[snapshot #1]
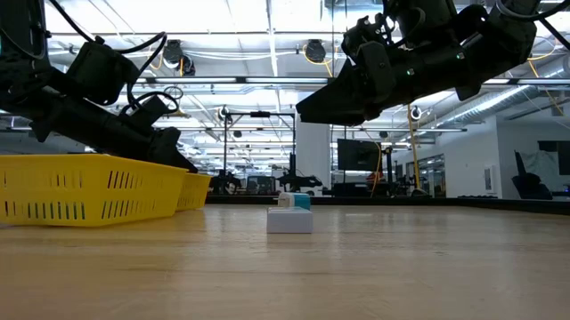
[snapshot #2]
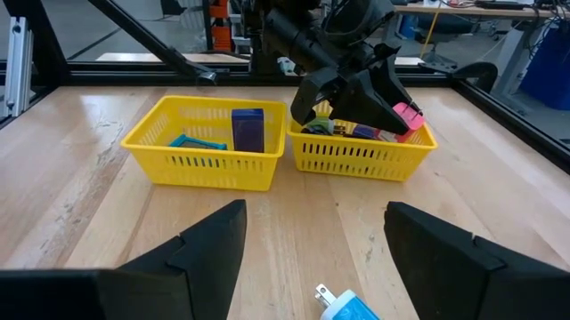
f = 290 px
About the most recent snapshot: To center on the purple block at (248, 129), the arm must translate left.
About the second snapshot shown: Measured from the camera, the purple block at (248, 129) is 310mm away.
